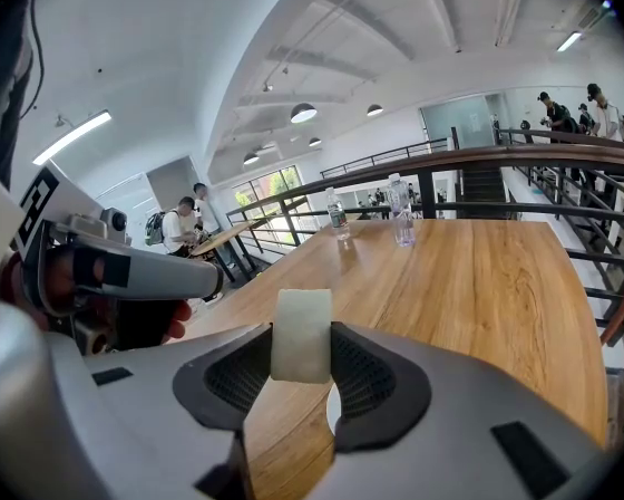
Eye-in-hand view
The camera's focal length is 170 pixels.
Q: How far is the spot at (325, 270) from where the picture was taken, in m? Round it.
A: 0.56m.
Q: Need to know the nearer one: the food at (300, 334) or the spot at (301, 161).
A: The food at (300, 334).
Q: what is distance of the spot at (176, 185) to the camera
[m] Round it.
A: 2.49m.
Q: Camera-to-spot at (293, 313) range, in m? Round it.
A: 0.10m.
Q: what is distance of the spot at (312, 334) to the camera
[m] Round it.
A: 0.10m.
